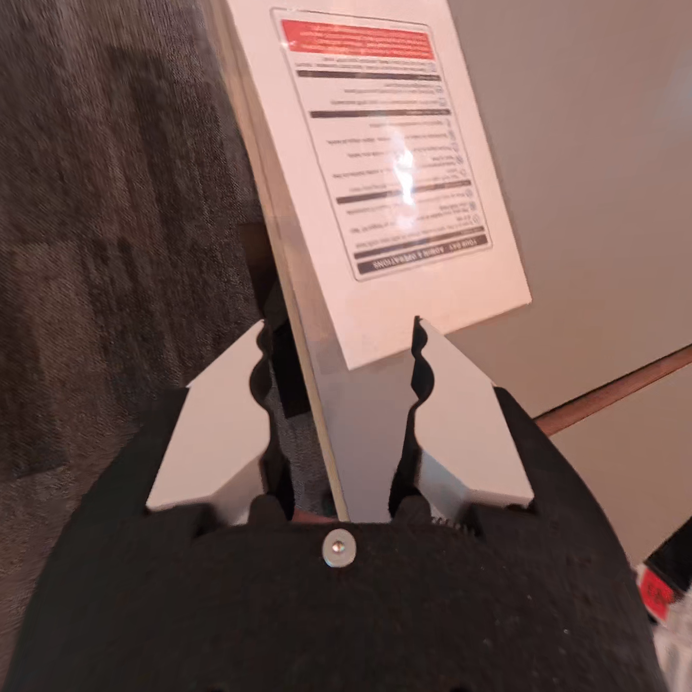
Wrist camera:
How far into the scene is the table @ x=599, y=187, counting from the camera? I'd say 29.5 centimeters.
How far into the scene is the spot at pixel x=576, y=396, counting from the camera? I'd say 26.3 centimeters.
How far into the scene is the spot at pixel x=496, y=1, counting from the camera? I'd say 25.7 centimeters.
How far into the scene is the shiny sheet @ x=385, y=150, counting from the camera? I'd say 20.6 centimeters.
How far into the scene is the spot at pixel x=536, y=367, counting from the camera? I'd say 24.7 centimeters.
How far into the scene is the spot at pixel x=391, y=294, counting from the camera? I'd say 20.1 centimeters.
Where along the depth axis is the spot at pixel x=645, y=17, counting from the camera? Estimated at 35.0 centimeters.
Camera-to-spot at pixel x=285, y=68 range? The camera is 18.4 centimeters from the spot at pixel x=285, y=68.
